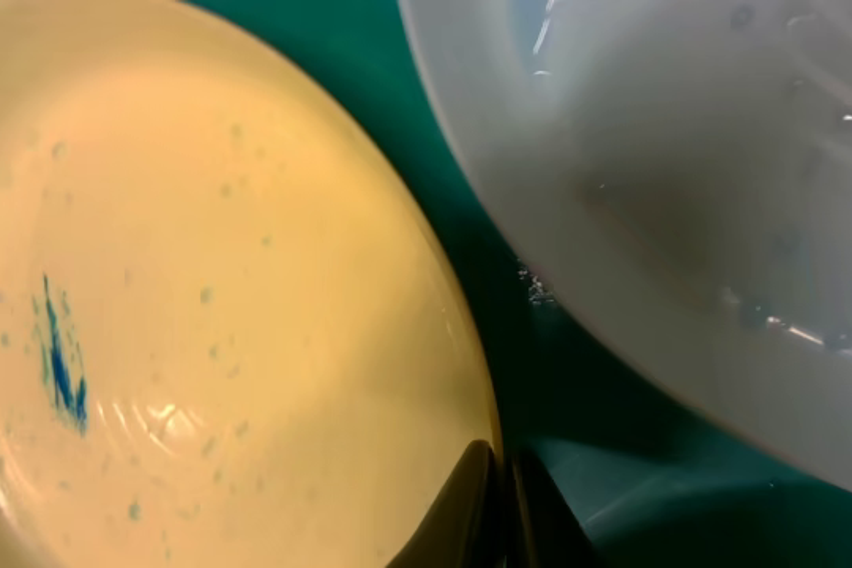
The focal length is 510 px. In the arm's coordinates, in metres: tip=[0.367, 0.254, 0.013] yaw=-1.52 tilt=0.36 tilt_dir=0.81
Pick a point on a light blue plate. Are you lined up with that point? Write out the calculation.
Light blue plate: at (756, 205)
Going straight down, the gripper lands at: (513, 438)
Error right in the image ~ 0.042 m
Error up in the image ~ 0.049 m
Image right, in the arm's axes = (cos(yaw), sin(yaw)) = (cos(-1.52), sin(-1.52)) = (0.051, -0.999)
Image up, in the arm's axes = (-sin(yaw), cos(yaw)) = (0.999, 0.051)
Move = error right * image right + error up * image up = 0.042 * (0.051, -0.999) + 0.049 * (0.999, 0.051) = (0.051, -0.039) m
New position = tip + move = (0.367, 0.254) + (0.051, -0.039) = (0.418, 0.215) m
Length of the move = sqrt(0.051**2 + (-0.039)**2) = 0.064 m
Lined up (within 0.02 m)? 0.064 >= 0.02, so no
